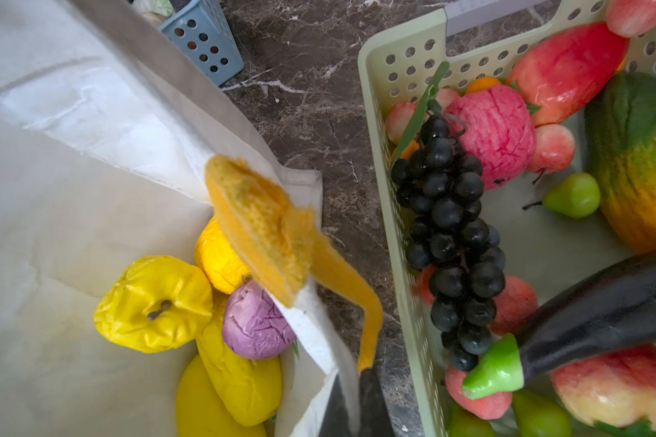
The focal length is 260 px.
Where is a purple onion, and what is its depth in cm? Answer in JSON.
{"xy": [259, 335], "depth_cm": 17.3}
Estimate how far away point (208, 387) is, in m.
0.21
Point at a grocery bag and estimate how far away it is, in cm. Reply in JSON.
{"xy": [106, 122], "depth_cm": 10.6}
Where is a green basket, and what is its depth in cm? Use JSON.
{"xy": [547, 241], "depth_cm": 21.2}
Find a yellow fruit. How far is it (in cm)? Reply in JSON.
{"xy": [151, 315], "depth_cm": 17.6}
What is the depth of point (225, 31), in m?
0.31
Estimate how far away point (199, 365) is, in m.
0.22
